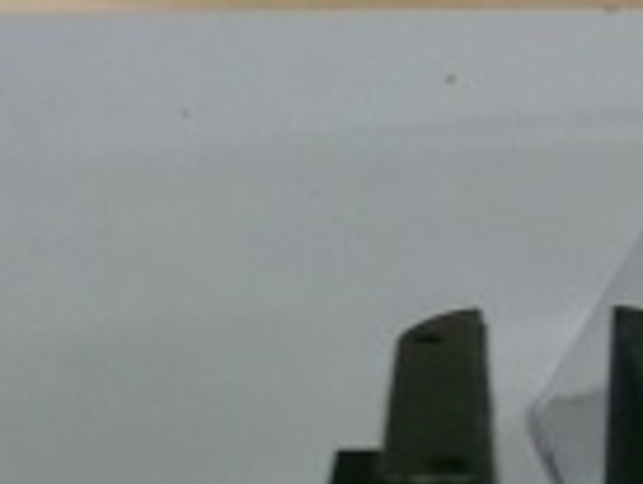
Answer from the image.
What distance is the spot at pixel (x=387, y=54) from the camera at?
254 mm

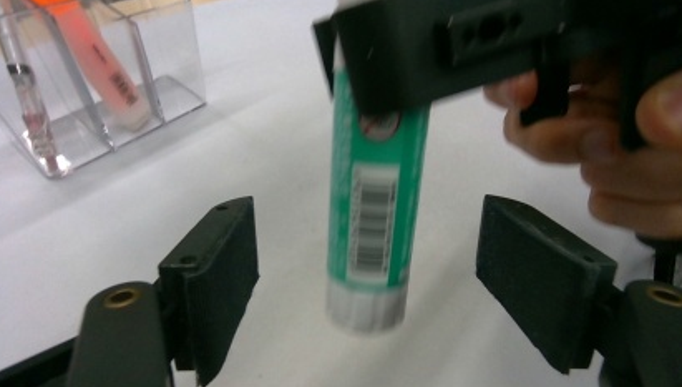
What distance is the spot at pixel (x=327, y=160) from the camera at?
279 mm

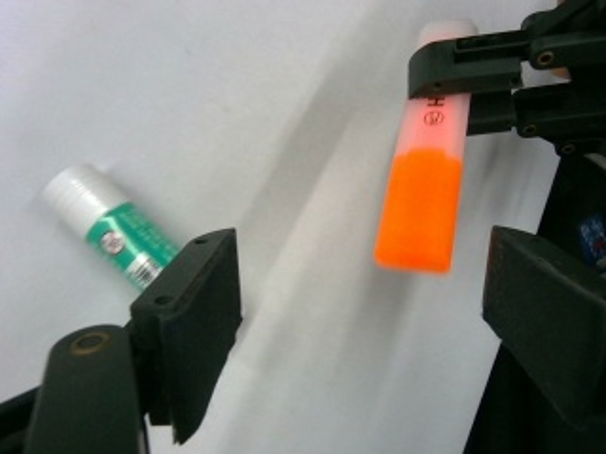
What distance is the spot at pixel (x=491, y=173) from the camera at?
231 mm

